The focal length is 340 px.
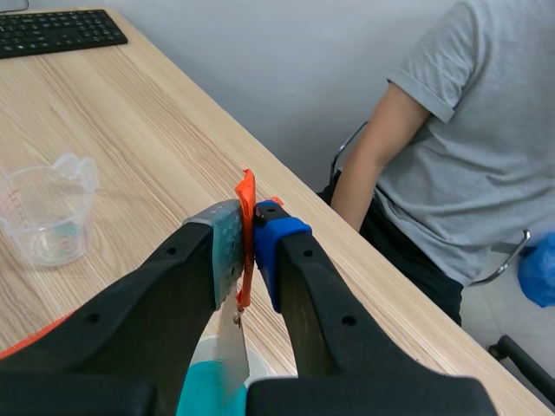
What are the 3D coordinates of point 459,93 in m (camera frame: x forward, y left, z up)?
(0.631, -0.331, 0.212)

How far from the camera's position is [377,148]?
0.70 m

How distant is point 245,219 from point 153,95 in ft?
1.93

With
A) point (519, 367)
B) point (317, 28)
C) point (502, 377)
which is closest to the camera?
point (502, 377)

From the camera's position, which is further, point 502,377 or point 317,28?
point 317,28

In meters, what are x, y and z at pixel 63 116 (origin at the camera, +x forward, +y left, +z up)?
(0.537, 0.351, 0.143)

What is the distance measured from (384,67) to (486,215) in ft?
1.48

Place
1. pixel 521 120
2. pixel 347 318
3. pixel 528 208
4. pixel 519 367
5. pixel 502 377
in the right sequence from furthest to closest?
1. pixel 519 367
2. pixel 528 208
3. pixel 521 120
4. pixel 502 377
5. pixel 347 318

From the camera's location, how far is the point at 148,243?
1.449 ft

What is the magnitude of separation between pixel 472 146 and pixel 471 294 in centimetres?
104.2

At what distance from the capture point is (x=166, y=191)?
499mm

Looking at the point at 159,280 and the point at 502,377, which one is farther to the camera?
the point at 502,377

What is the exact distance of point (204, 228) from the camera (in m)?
0.10

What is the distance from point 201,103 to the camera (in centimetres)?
64.5

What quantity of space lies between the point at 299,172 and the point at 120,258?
817 mm

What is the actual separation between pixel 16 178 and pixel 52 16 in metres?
0.49

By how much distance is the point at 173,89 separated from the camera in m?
0.65

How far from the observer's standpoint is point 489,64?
0.60 m

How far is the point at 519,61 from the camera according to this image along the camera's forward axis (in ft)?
1.90

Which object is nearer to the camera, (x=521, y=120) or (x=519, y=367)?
(x=521, y=120)

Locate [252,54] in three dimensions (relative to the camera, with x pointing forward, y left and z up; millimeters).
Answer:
(858, 76, 386)

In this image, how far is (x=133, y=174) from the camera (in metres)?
0.50
